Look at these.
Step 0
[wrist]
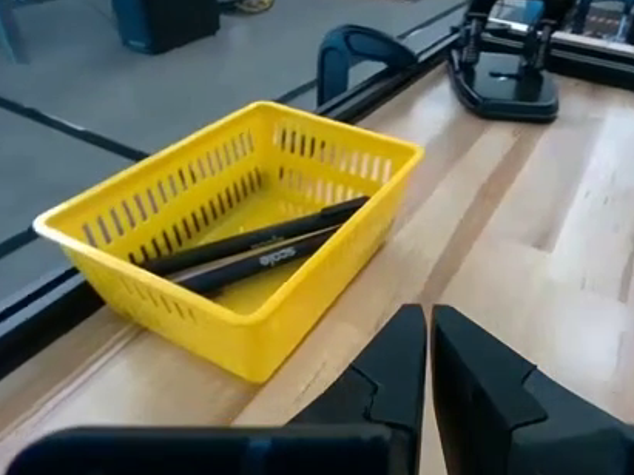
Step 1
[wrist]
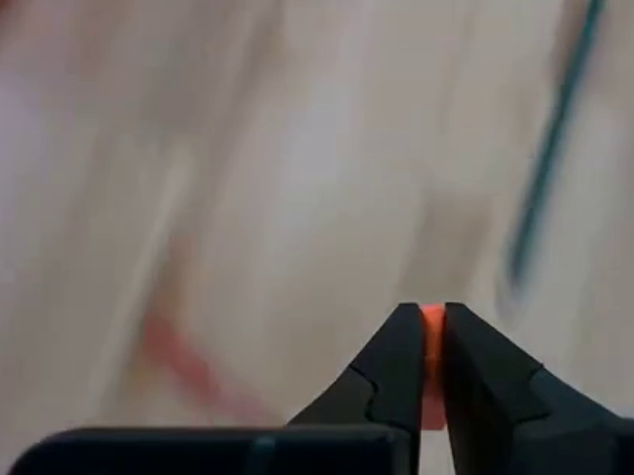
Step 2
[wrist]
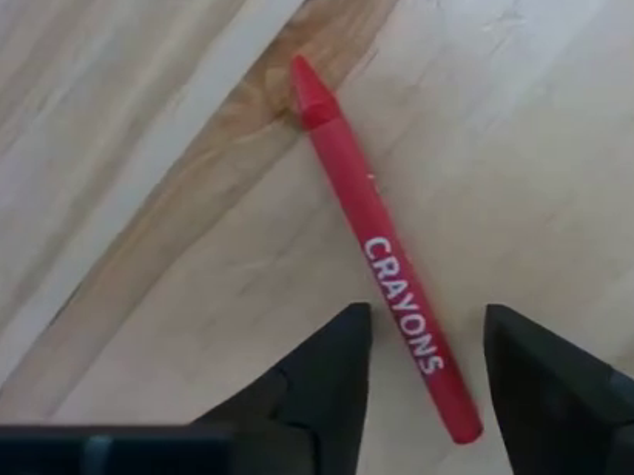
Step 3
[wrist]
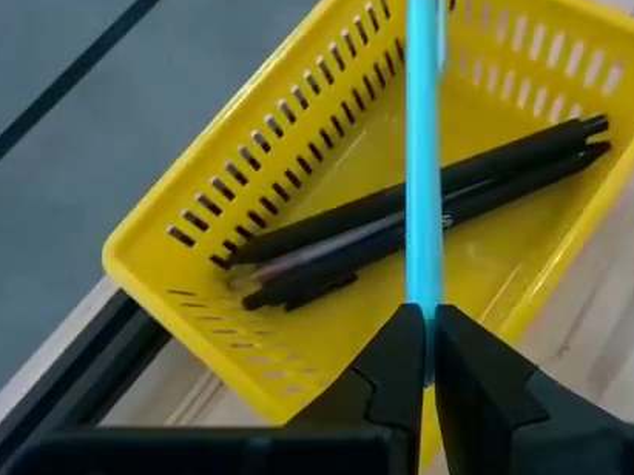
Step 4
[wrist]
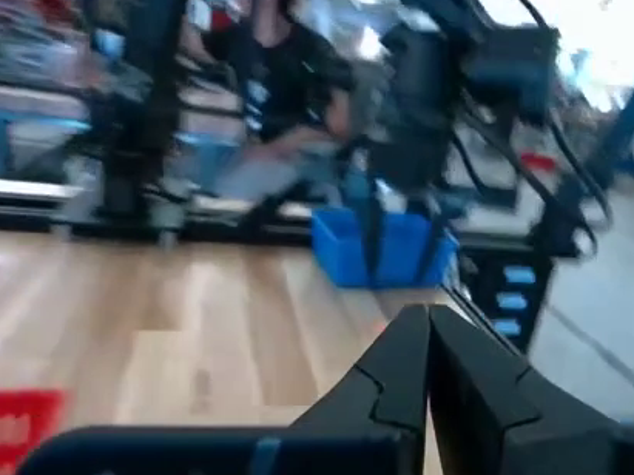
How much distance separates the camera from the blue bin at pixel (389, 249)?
Roughly 53.5 cm

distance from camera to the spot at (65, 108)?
Roughly 152.5 cm

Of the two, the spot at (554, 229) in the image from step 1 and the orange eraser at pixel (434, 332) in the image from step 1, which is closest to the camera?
The orange eraser at pixel (434, 332) in the image from step 1

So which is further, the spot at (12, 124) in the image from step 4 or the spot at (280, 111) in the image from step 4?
The spot at (12, 124) in the image from step 4

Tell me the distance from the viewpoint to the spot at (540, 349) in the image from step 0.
Roughly 22.6 cm

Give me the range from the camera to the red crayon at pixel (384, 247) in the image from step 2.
Roughly 9.8 cm

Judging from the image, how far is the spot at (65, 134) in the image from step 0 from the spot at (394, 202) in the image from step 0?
Roughly 232.6 cm

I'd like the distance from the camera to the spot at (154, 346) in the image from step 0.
Roughly 23.7 cm

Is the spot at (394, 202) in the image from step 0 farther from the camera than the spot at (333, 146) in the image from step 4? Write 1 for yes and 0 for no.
0

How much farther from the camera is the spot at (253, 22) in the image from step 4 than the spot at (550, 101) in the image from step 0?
11.4 cm

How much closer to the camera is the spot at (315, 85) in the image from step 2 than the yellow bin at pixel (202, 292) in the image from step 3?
8.4 cm

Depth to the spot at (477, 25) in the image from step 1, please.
Roughly 23.1 cm

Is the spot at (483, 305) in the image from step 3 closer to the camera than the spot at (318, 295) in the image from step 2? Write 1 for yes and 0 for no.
0

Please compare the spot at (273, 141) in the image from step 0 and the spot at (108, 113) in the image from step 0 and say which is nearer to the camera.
The spot at (273, 141) in the image from step 0

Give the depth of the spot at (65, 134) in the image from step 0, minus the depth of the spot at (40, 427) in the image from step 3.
206.9 cm

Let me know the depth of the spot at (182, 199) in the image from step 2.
Roughly 10.5 cm

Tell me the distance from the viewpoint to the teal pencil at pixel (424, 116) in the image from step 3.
Roughly 11.3 cm

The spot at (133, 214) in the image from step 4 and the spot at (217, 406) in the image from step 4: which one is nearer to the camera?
The spot at (217, 406) in the image from step 4

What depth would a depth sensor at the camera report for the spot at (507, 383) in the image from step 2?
Roughly 8.5 cm

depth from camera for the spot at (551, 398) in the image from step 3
Roughly 6.1 cm

